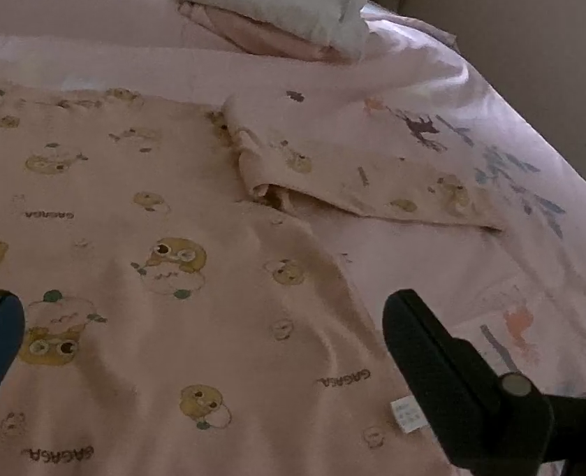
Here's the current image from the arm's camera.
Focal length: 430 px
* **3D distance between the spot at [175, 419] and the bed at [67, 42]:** 0.449 m
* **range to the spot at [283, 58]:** 0.535 m
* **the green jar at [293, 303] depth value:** no green jar in view
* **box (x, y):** not in view
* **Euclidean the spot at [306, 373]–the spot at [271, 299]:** 0.050 m
